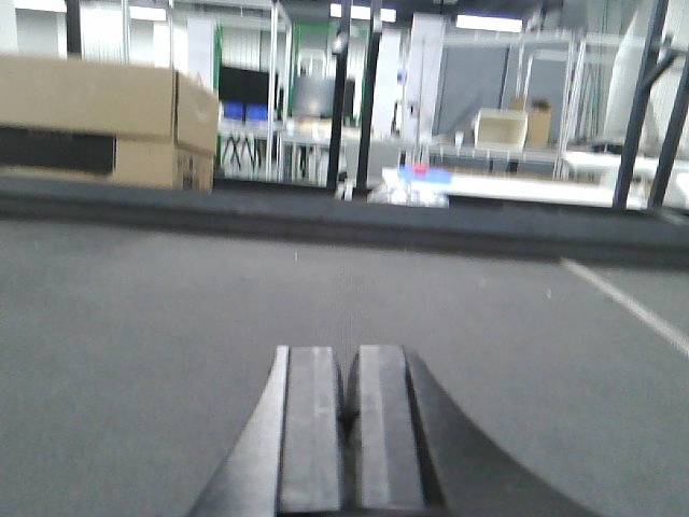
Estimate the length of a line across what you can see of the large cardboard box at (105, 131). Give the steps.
True size ≈ 20.4 cm
Opposite edges: (101, 179), (111, 64)
Size in the image = √((111 - 101)² + (179 - 64)²) = 115 px
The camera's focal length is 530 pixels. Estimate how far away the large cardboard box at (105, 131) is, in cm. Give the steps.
Depth = focal length · true size / size in the image = 530 · 20.4 / 115 = 94.0 cm
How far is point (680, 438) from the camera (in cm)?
43.8
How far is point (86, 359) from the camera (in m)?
0.50
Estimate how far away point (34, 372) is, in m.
0.47
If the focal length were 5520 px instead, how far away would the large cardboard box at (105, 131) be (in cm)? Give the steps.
Depth = focal length · true size / size in the image = 5520 · 20.4 / 115 = 979.2 cm
